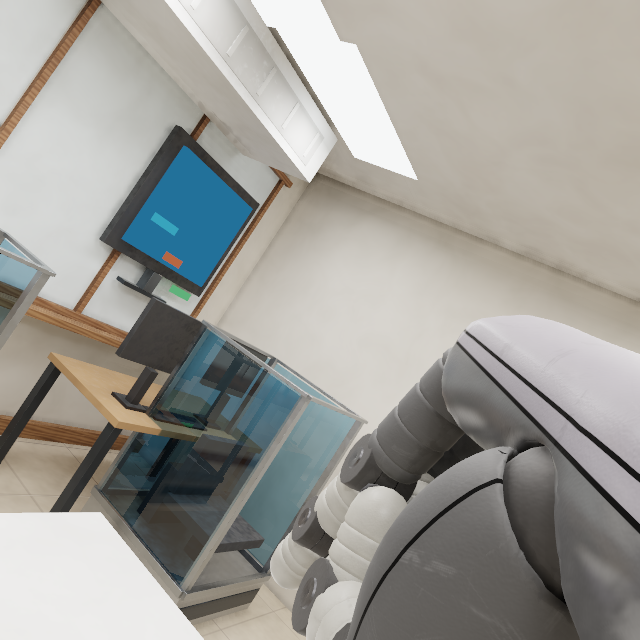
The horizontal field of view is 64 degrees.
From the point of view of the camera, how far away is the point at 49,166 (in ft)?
9.625

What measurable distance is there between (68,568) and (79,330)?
2412mm

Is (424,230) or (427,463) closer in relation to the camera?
(427,463)

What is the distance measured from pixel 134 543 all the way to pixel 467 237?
2.985 meters

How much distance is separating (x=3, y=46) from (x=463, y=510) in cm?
321.2

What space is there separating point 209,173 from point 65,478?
2.272 metres

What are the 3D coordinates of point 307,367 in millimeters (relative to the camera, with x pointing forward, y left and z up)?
(4090, 99, -376)

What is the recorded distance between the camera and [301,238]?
14.831 feet

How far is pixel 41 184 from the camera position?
115.96 inches

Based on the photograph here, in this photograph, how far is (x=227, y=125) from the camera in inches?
134.87

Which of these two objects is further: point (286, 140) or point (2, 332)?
point (286, 140)

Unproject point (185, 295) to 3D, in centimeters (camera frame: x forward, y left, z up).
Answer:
(396.0, 103.2, 18.8)

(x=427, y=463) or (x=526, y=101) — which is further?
(x=526, y=101)

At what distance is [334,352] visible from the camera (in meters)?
4.033

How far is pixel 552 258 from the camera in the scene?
11.219 ft

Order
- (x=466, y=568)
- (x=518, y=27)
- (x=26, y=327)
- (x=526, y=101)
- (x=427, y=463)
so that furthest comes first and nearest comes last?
(x=26, y=327) → (x=526, y=101) → (x=518, y=27) → (x=427, y=463) → (x=466, y=568)

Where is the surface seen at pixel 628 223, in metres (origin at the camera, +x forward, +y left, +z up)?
(2.536, -1.515, 0.474)

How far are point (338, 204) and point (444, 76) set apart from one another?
218.1 cm

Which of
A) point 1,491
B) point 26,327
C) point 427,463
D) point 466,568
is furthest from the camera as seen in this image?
point 26,327

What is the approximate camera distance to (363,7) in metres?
2.222

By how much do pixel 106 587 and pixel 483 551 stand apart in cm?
145.3

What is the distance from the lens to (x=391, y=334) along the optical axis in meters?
3.882

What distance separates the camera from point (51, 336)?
3.437m
